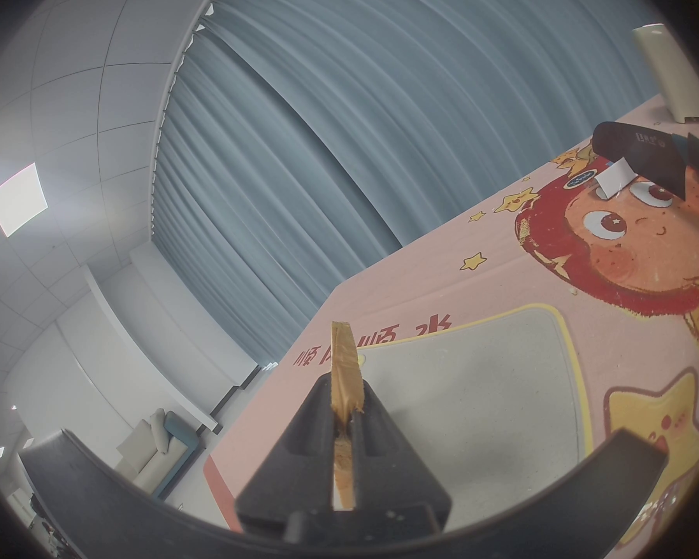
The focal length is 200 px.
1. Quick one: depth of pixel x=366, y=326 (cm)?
30.8 centimetres.
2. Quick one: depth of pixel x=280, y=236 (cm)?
133.2 centimetres.
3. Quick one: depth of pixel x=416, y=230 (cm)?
95.6 centimetres.
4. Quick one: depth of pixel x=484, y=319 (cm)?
16.1 centimetres.
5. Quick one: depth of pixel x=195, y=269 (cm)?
218.8 centimetres.
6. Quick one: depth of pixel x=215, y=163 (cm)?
117.2 centimetres.
